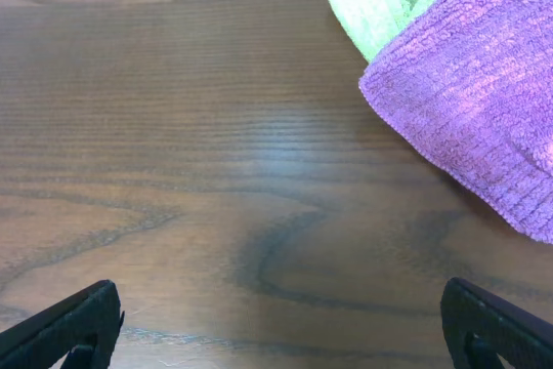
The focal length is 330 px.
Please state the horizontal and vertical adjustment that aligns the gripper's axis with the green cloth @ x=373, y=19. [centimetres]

right: 6.2, up: 7.8

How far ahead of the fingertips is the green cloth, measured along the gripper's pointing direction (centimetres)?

16.5

